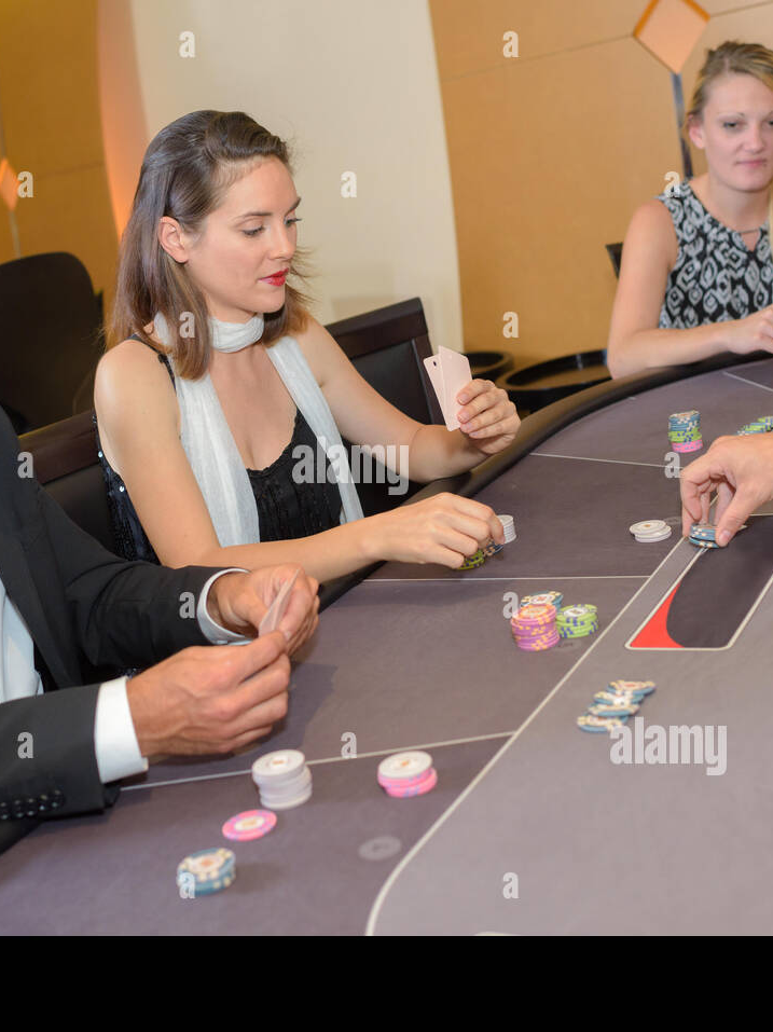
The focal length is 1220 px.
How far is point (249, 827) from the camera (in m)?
1.084
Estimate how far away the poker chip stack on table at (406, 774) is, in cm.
110.3
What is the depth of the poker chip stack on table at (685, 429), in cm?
210.0
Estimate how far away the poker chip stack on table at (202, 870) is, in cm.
100.3
